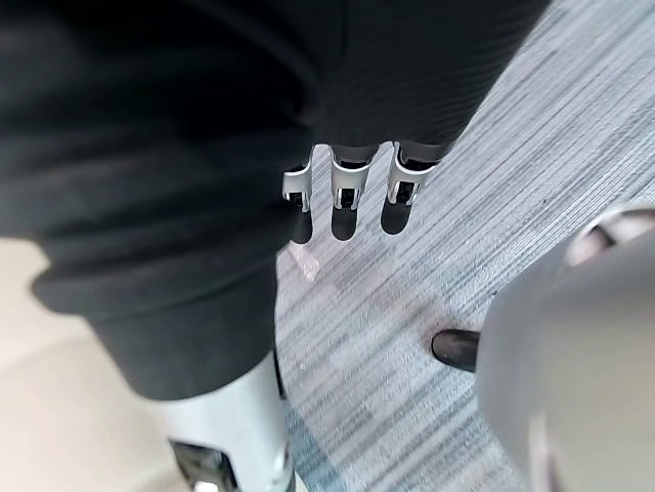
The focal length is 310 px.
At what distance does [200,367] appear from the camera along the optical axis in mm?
65

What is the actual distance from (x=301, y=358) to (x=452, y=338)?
0.902ft

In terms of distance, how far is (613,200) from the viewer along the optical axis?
0.486m

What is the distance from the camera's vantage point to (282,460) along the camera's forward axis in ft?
0.272

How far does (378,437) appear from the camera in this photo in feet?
1.734

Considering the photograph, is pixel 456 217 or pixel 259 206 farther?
pixel 456 217

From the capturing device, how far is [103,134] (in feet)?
0.143

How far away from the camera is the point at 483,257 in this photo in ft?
1.729

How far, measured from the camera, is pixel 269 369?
7.7 cm

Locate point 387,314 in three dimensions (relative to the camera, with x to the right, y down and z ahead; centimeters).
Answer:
(12.2, 10.0, 55.8)

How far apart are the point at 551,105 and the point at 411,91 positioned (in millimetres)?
644

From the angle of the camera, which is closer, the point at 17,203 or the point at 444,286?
the point at 17,203

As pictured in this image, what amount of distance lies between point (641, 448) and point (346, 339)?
0.451 m

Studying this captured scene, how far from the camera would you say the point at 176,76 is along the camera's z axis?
0.044m

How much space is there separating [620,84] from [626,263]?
0.578m

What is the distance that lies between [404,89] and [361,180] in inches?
3.76

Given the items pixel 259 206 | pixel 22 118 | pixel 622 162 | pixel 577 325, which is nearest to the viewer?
pixel 22 118

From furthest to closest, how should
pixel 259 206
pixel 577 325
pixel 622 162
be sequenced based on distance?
pixel 622 162 → pixel 577 325 → pixel 259 206

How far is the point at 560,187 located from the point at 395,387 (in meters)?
0.434

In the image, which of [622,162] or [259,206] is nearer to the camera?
[259,206]

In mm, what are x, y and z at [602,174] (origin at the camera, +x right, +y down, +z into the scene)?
(457, -136, 496)

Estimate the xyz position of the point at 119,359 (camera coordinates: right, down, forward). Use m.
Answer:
(-0.041, 0.021, 0.064)

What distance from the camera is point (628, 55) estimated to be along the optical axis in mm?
510
